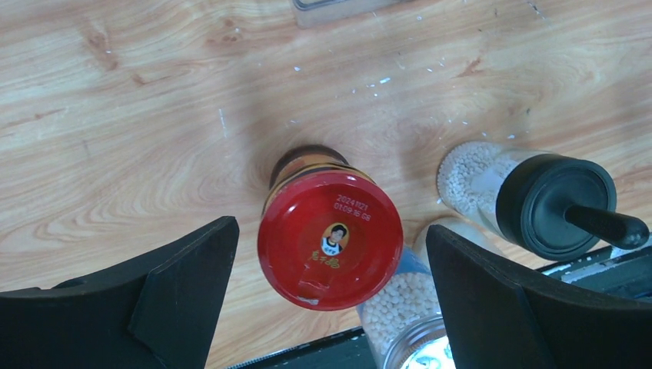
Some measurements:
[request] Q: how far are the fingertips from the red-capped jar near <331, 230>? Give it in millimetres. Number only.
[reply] 7
